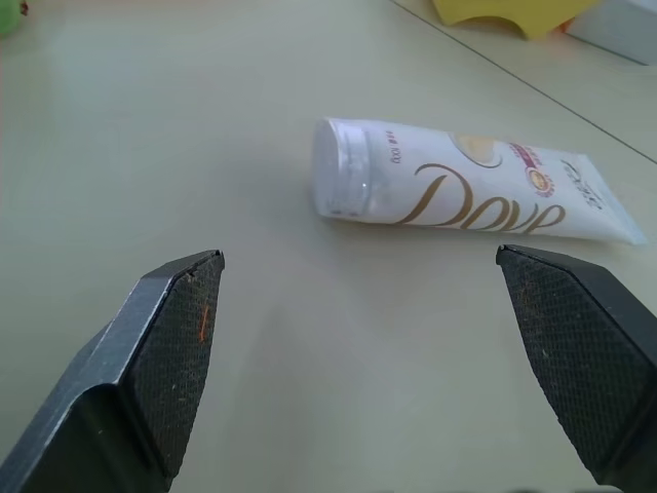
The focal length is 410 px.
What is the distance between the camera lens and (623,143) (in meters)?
0.285

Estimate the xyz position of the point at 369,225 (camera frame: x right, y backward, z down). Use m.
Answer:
(0.019, -0.166, -0.009)

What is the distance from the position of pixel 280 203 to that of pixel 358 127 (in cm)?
4.2

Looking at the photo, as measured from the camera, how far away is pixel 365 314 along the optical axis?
0.139 metres

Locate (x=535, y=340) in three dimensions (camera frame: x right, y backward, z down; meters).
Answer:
(0.045, -0.086, 0.020)

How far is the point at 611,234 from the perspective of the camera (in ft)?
0.606

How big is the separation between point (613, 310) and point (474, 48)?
0.301 metres

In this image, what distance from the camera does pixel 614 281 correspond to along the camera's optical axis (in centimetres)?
7.2

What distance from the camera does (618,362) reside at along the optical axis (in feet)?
0.202

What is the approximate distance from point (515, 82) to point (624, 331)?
0.289m

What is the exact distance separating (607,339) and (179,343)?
0.235ft

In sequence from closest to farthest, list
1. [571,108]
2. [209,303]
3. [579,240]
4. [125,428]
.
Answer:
1. [125,428]
2. [209,303]
3. [579,240]
4. [571,108]

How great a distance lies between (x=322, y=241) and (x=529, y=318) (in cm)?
8.2

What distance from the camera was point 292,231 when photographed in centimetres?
15.4

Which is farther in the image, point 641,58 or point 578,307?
point 641,58

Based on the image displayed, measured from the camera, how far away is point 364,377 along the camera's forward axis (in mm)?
121

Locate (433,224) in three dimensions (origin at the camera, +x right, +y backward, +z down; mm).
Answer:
(43, -159, -9)

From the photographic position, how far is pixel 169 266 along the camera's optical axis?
0.084 m

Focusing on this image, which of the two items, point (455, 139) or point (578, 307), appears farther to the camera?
point (455, 139)

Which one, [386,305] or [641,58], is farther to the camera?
[641,58]

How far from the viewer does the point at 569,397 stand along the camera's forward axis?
73 millimetres

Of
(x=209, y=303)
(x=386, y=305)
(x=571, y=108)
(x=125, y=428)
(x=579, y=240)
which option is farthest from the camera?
(x=571, y=108)

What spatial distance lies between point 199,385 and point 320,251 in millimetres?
79
